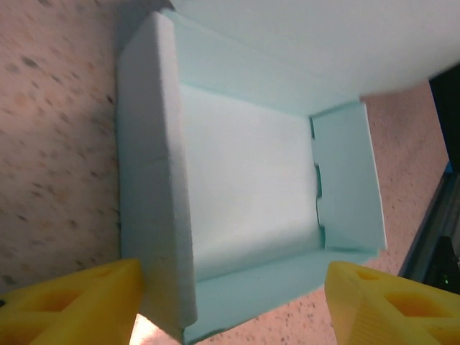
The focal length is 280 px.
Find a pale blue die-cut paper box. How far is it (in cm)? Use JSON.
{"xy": [232, 149], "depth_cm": 15.9}
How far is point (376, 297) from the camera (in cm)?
6.6
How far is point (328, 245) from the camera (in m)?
0.204
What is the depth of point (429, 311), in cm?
6.6
